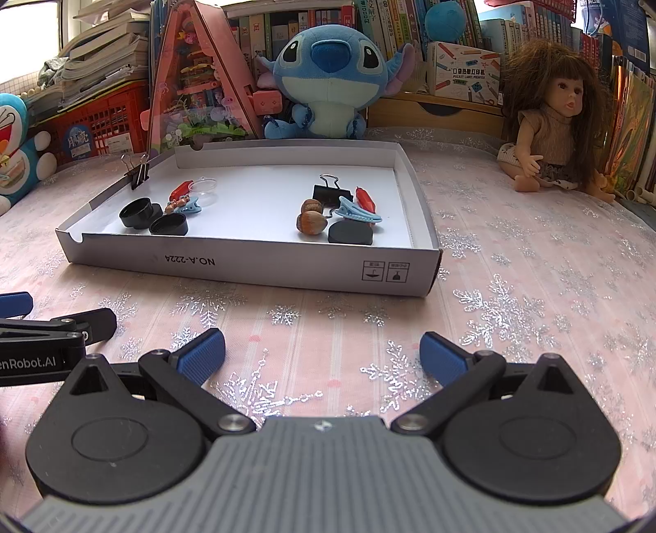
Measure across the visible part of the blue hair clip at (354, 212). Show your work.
True size ≈ 3.2 cm
Edge pixels: (340, 205), (375, 222)
Size in the image = √((375 - 340)² + (222 - 205)²) = 39 px
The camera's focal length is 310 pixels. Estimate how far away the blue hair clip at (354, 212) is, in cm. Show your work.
Depth = focal length × true size / size in the image = 310 × 3.2 / 39 = 25.4 cm
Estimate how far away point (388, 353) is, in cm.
15.2
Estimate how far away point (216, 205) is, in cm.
27.9
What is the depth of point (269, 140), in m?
0.35
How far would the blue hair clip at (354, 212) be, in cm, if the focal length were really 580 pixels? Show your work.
Depth = focal length × true size / size in the image = 580 × 3.2 / 39 = 47.6 cm
